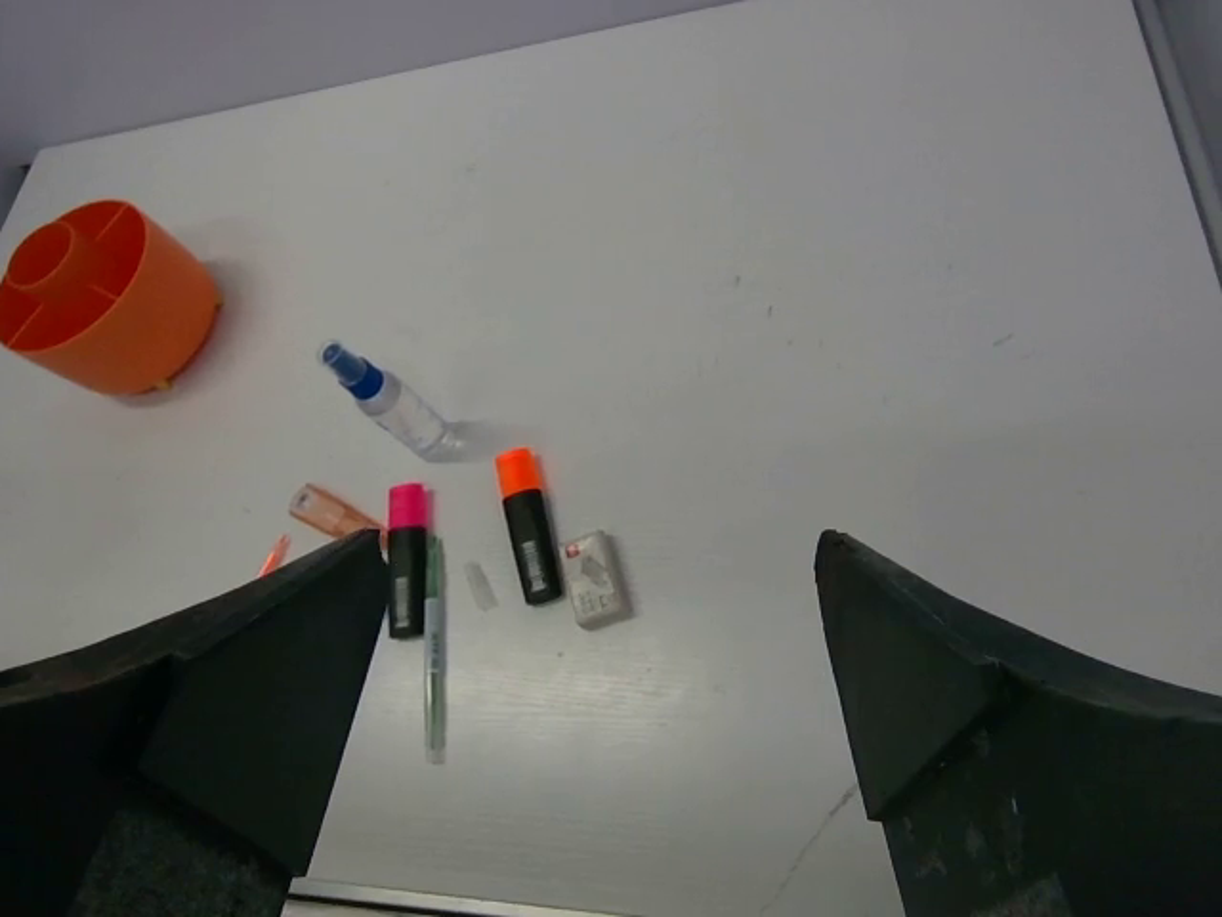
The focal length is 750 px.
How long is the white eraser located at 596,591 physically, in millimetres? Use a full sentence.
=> The longest visible dimension of the white eraser located at 596,591 is 55 millimetres.
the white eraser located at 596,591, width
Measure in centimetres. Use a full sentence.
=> In reality, the white eraser located at 596,591 is 3.3 centimetres wide.
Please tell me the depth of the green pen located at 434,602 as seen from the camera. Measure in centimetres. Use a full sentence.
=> The green pen located at 434,602 has a depth from the camera of 49.1 centimetres.
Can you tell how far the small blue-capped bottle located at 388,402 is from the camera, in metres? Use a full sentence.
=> From the viewpoint of this photo, the small blue-capped bottle located at 388,402 is 0.469 metres away.
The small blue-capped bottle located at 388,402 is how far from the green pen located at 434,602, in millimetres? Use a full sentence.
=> distance from the green pen located at 434,602 to the small blue-capped bottle located at 388,402 is roughly 134 millimetres
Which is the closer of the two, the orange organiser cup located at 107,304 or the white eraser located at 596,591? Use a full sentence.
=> Weighing the orange organiser cup located at 107,304 against the white eraser located at 596,591 for camera distance, the nearer is the white eraser.
